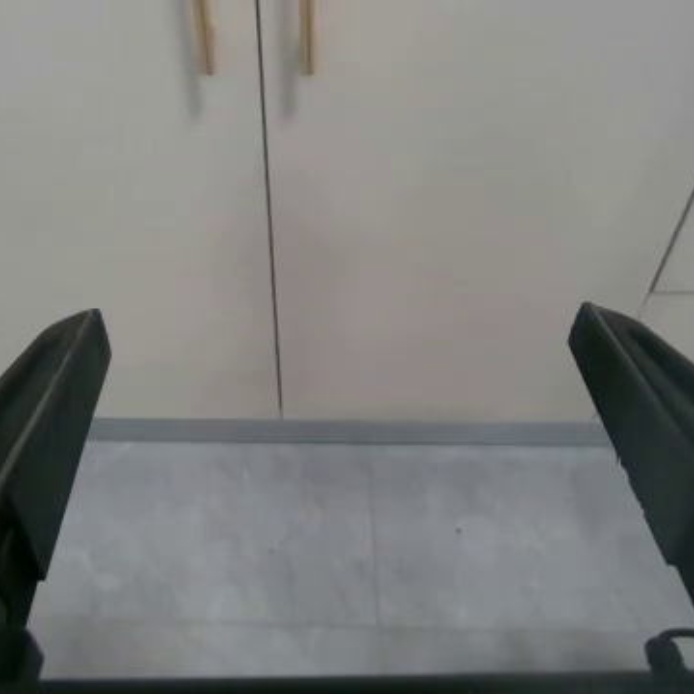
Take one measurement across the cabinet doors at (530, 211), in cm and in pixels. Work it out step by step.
Physical size ≈ 39.4 cm
Edges: (276, 211), (679, 211)
Apparent size = 679 - 276 = 403 px
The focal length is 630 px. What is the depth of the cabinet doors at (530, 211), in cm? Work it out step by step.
Depth = focal length × physical size / apparent size = 630 × 39.4 / 403 = 61.6 cm
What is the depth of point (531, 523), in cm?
84.0
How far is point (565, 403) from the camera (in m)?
0.799
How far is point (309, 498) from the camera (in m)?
0.879
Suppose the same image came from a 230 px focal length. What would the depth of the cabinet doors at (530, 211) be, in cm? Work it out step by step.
Depth = focal length × physical size / apparent size = 230 × 39.4 / 403 = 22.5 cm
